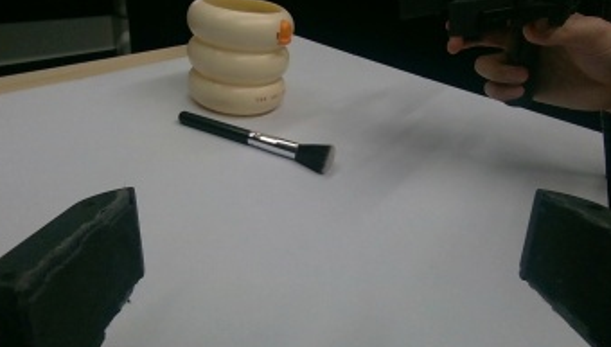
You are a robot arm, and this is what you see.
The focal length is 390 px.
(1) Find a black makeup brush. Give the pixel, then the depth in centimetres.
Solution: (261,142), 34.5 centimeters
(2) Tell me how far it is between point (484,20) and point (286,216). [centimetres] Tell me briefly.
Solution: About 19.1 centimeters.
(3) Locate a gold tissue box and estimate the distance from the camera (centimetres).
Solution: I can't see the gold tissue box here.
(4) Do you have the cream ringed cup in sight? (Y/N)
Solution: Y
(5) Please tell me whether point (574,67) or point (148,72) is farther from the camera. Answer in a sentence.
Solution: Point (148,72) is more distant.
